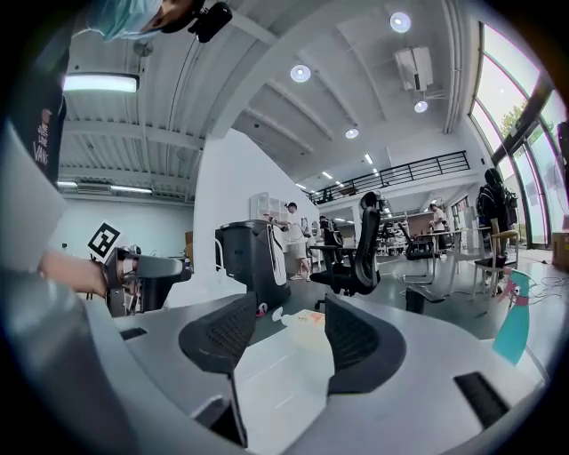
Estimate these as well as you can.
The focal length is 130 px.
more distant of pixel (258, 126) / pixel (260, 225): Pixel (258, 126)
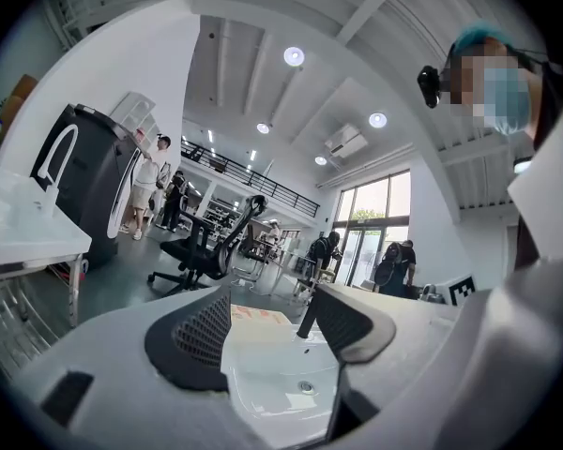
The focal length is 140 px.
more distant of pixel (300, 303) / pixel (333, 153): Pixel (333, 153)
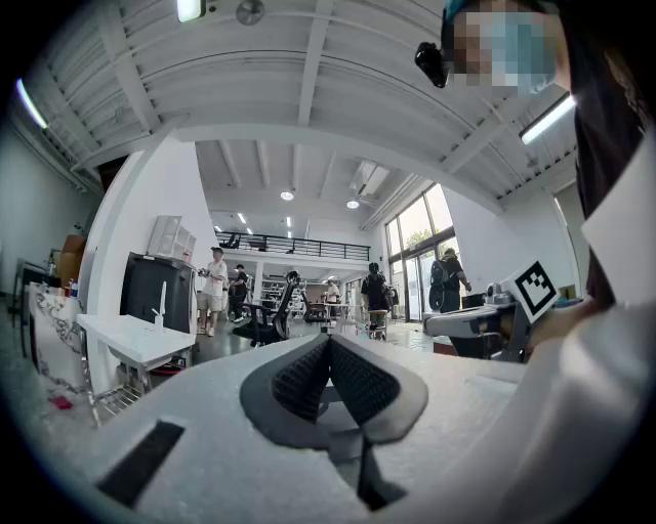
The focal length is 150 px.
more distant of pixel (408, 287) / pixel (350, 188): Pixel (350, 188)
